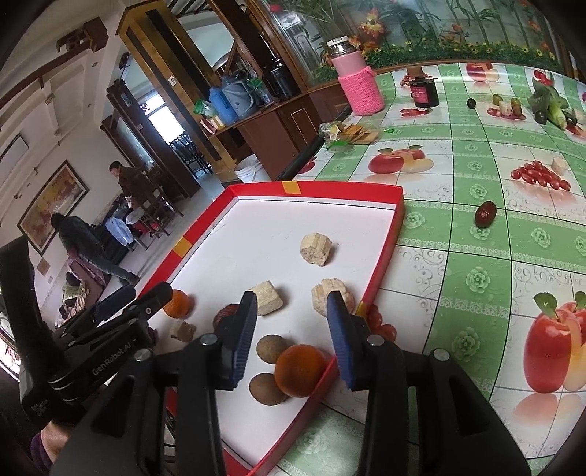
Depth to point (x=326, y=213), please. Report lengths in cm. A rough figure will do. 24
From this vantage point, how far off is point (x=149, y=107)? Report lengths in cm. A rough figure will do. 344
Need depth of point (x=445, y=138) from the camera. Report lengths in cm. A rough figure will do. 24
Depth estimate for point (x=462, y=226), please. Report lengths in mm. 154
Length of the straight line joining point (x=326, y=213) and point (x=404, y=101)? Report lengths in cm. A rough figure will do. 40
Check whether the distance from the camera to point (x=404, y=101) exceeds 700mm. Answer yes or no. no
